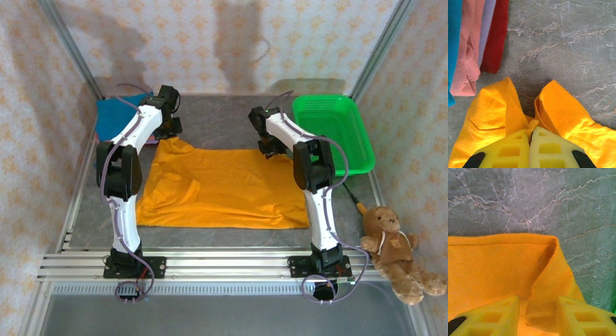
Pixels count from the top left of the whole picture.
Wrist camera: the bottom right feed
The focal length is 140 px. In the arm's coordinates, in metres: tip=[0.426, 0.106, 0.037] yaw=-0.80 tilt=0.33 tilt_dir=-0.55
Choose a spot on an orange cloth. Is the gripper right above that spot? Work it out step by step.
Orange cloth: pixel (487, 269)
Where the gripper would land: (534, 293)
Offset right in the image ≈ -0.030 m
Offset up in the image ≈ 0.024 m
Image right, in the arm's axes = (cos(yaw), sin(yaw)) = (cos(-0.80), sin(-0.80)) = (0.697, -0.717)
Image up, in the arm's axes = (-sin(yaw), cos(yaw)) = (0.717, 0.697)
Move = offset right × image right + offset up × image up = -0.030 × (0.697, -0.717) + 0.024 × (0.717, 0.697) = (-0.004, 0.038) m
Goal = tip + move = (0.426, 0.106) + (-0.004, 0.038) = (0.422, 0.144) m
Distance to move = √((-0.004)² + 0.038²) = 0.038 m
Lined up (within 0.02 m)? 0.038 ≥ 0.02, so no
